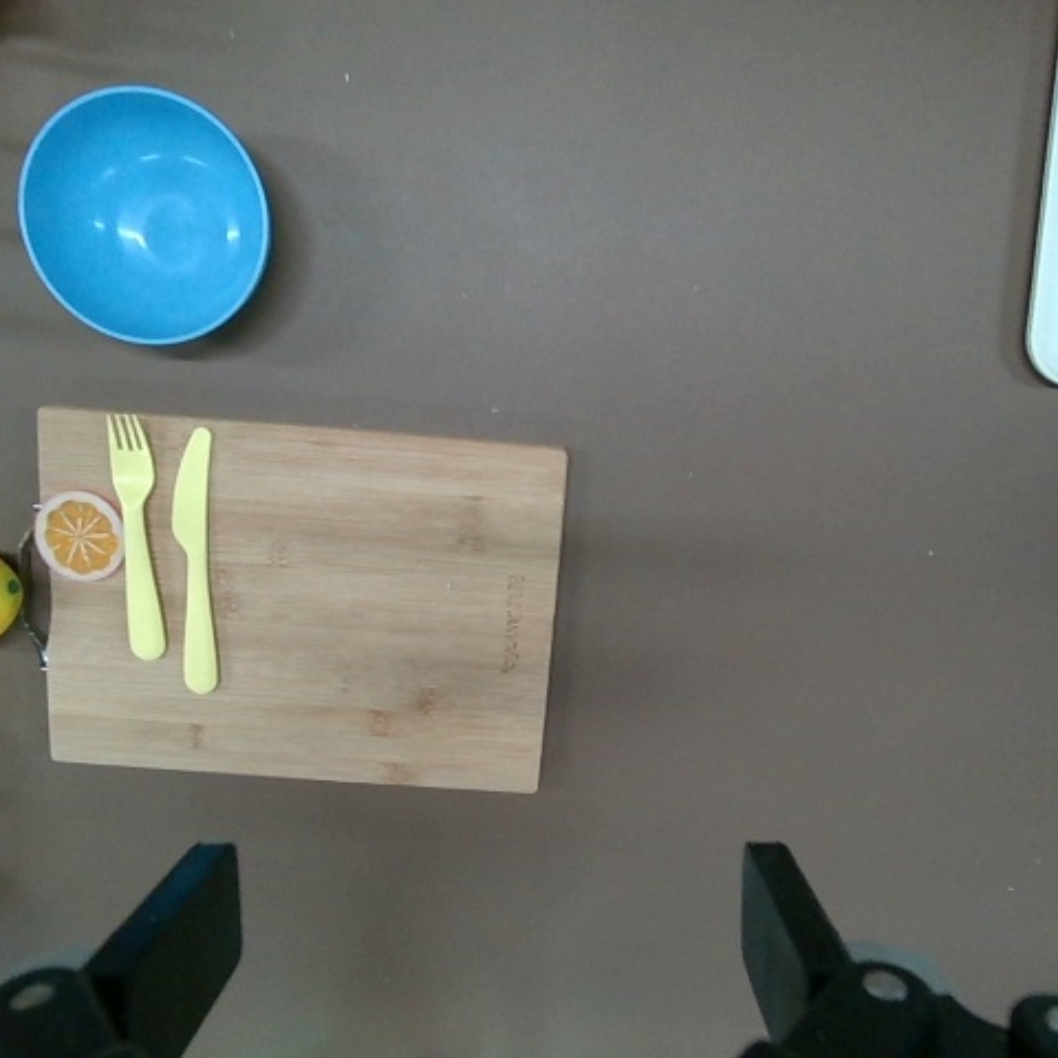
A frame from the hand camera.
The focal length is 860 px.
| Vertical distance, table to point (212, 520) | 15mm |
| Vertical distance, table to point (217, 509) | 15mm |
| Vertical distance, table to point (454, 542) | 15mm |
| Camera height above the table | 555mm |
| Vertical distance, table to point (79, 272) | 39mm |
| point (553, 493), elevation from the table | 15mm |
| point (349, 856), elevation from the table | 0mm |
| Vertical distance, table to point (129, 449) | 19mm |
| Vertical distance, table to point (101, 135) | 40mm |
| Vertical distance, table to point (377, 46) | 0mm |
